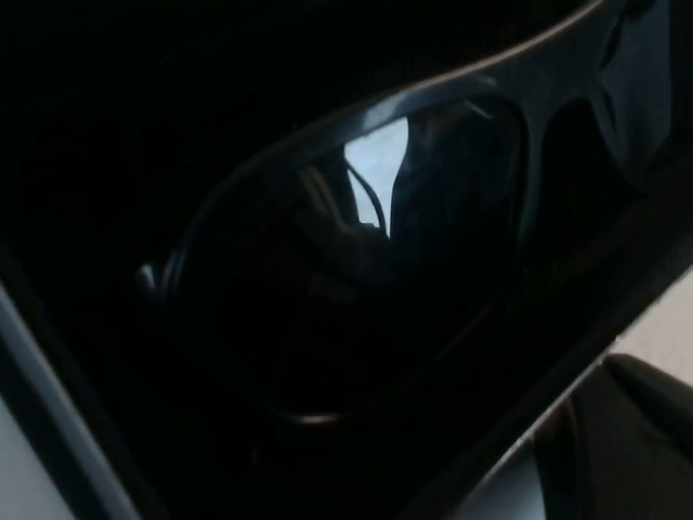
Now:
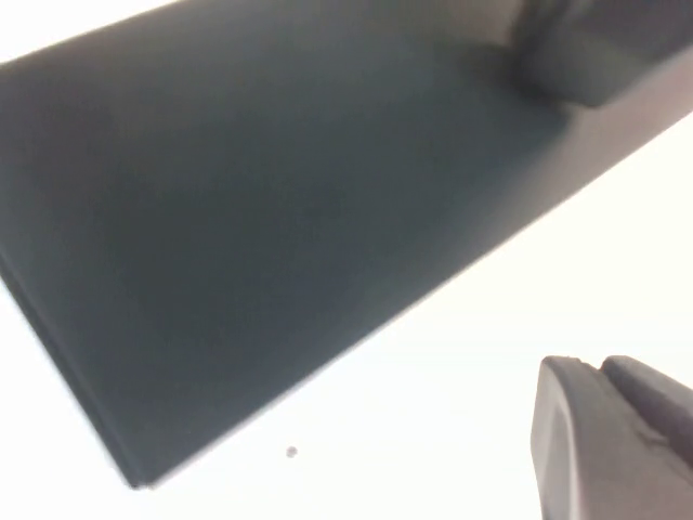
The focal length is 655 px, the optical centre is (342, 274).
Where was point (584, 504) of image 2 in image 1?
on the gripper
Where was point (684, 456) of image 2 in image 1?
on the gripper
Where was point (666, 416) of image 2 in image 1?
on the gripper
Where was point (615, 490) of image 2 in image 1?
on the gripper
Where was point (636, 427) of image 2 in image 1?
on the gripper
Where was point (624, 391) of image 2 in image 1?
on the gripper
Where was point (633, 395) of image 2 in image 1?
on the gripper
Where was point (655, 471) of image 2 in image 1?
on the gripper
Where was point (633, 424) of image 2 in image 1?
on the gripper
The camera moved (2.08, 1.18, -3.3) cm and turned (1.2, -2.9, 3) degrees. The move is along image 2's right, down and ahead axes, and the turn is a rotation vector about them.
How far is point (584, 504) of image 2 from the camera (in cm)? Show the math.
Same point in image 1: it moves with the camera, so can't triangulate
Depth ≈ 6.2 cm
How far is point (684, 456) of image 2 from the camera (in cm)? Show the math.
Same point in image 1: it moves with the camera, so can't triangulate
Depth ≈ 7.8 cm
